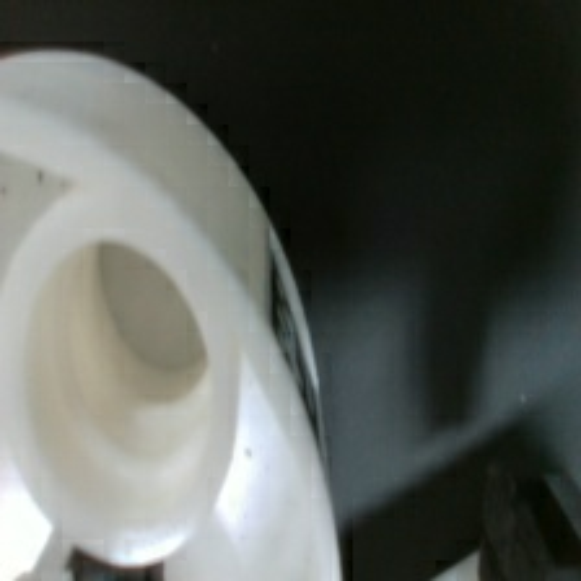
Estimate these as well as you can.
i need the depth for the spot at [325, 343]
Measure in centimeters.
9 centimeters

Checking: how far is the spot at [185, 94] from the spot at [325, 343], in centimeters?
4 centimeters

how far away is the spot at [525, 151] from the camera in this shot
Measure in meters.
0.08 meters

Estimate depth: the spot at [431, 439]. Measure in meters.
0.10 meters

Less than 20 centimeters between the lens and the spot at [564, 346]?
Yes

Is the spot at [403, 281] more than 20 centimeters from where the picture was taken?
No

